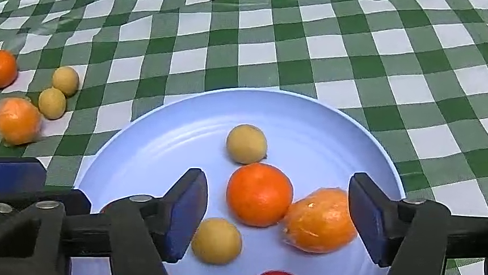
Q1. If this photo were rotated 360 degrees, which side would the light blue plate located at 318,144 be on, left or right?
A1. right

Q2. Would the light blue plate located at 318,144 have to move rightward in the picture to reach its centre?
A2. no

